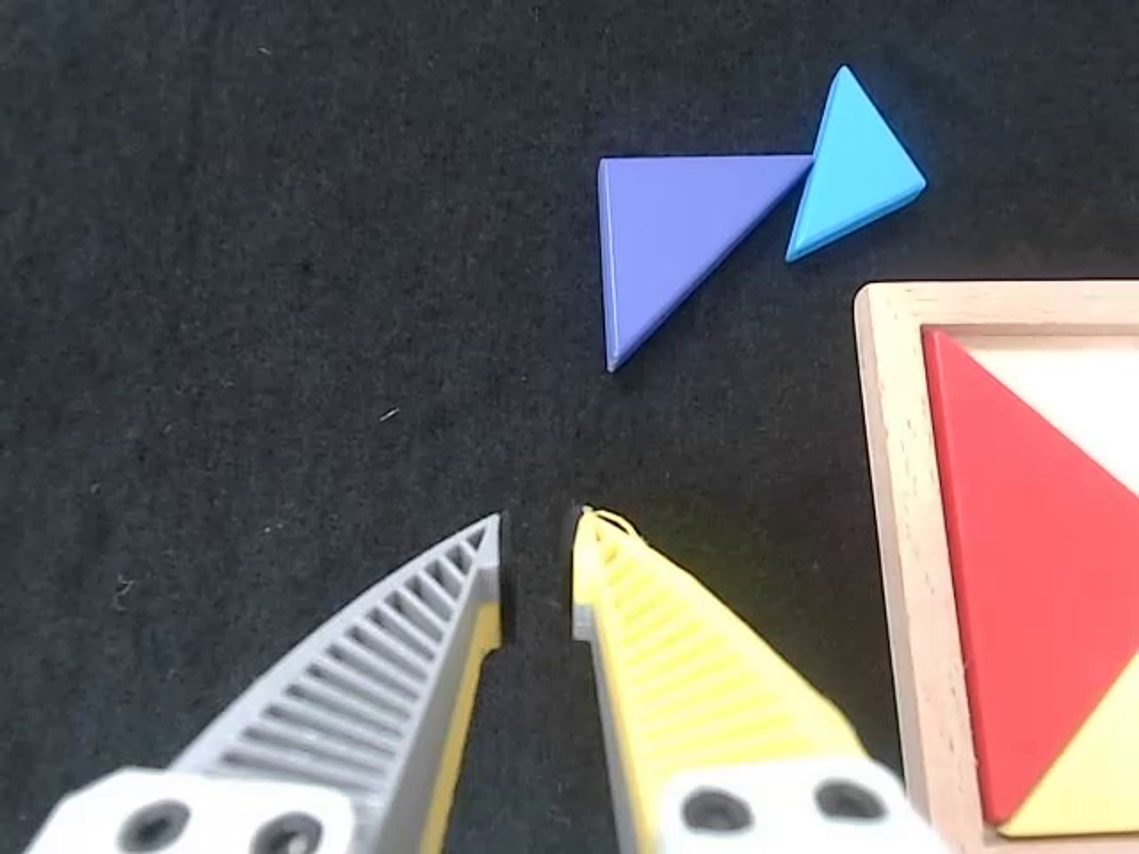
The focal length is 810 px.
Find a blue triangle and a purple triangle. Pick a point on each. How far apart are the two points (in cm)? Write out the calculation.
Blue triangle: at (858, 159), depth ≈ 17.8 cm
Purple triangle: at (677, 233), depth ≈ 17.3 cm
Gap in the image plane ≈ 4.4 cm
Depth gap = 17.8 - 17.3 = 0.5 cm
Straight-line distance = sqrt(gap in the image plane^2 + depth gap^2) = sqrt(4.4^2 + 0.5^2) = 4.4 cm
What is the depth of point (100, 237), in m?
0.18
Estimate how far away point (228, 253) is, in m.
0.18
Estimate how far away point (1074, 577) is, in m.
0.16
